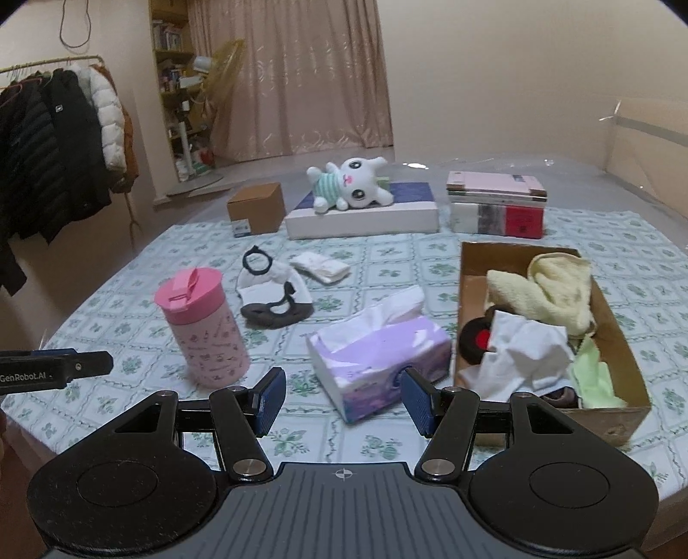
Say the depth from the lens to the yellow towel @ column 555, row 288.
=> 0.360 m
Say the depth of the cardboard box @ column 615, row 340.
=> 0.281 m
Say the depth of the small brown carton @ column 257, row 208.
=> 0.793 m
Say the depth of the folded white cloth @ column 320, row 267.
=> 0.581 m
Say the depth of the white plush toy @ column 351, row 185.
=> 0.690 m
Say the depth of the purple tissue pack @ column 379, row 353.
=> 0.314 m
